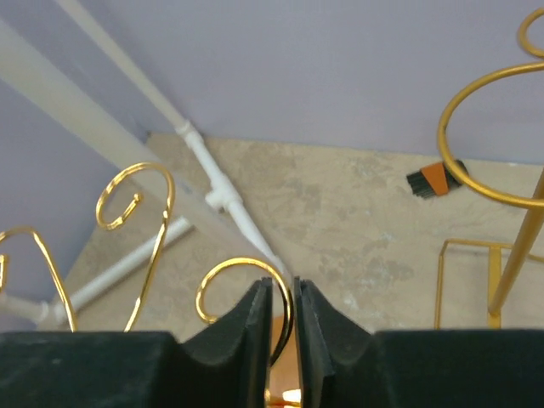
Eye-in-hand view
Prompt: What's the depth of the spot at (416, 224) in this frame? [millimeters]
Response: 488mm

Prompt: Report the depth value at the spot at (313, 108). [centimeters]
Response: 55.0cm

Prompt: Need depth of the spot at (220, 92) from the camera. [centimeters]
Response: 60.4cm

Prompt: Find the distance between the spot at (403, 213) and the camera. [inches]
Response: 19.8in

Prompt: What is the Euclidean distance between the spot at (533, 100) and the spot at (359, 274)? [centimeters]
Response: 28.6cm

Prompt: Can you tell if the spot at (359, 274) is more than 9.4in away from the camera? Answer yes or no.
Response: yes

